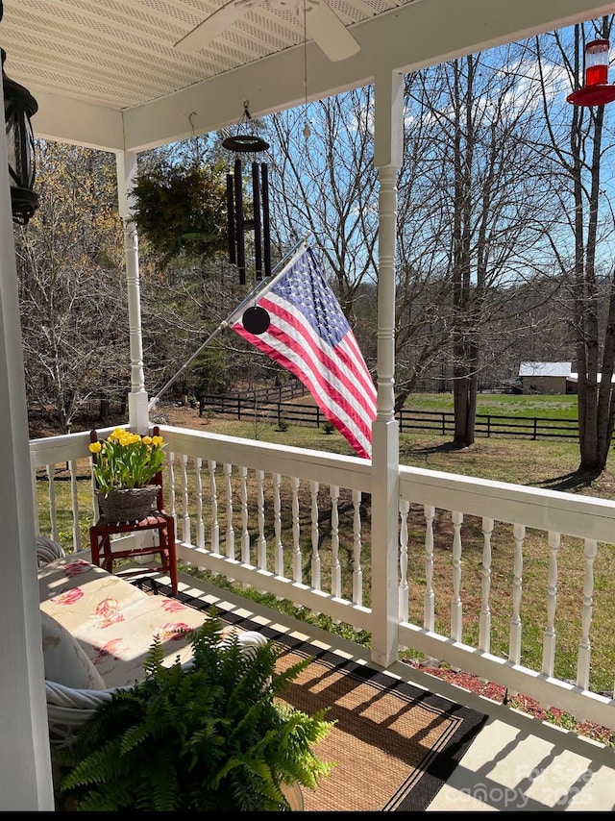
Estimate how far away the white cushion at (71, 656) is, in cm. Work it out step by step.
Edge pixels: (40, 610), (93, 690)
True size ≈ 24.9 cm
Apparent size = √((93 - 40)² + (690 - 610)²) = 96 px
Focal length ≈ 600 px
Distance = focal length · true size / apparent size = 600 · 24.9 / 96 = 155.6 cm
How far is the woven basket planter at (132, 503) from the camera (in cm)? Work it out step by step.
Edge pixels: (97, 496), (159, 490)
True size ≈ 34.8 cm
Apparent size = √((159 - 97)² + (496 - 490)²) = 62 px
Distance = focal length · true size / apparent size = 600 · 34.8 / 62 = 336.8 cm
